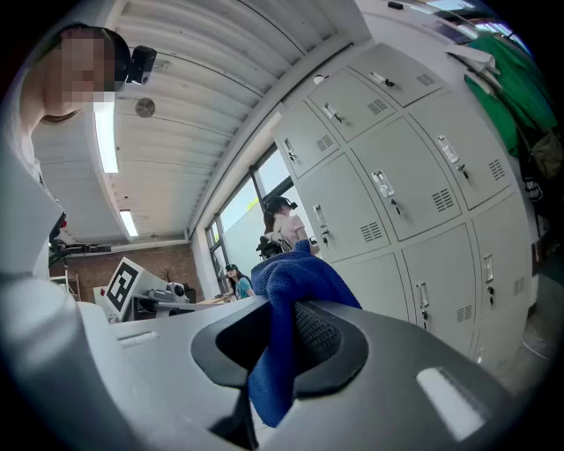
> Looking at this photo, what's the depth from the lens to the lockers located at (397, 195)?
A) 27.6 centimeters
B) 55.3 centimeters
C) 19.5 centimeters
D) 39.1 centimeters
D
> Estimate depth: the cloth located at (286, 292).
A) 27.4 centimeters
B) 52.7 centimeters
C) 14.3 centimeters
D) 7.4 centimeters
D
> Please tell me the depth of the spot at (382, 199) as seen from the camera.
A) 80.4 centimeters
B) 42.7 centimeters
B
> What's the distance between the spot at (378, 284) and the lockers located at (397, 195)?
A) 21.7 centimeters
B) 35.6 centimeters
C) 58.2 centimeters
B
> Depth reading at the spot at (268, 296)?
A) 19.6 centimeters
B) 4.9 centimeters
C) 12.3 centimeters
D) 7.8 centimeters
D
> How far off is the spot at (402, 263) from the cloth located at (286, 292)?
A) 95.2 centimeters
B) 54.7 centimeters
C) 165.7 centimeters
B
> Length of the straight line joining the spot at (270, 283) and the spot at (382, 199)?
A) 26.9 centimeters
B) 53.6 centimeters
B
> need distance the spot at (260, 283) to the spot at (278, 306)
2.3 centimeters.
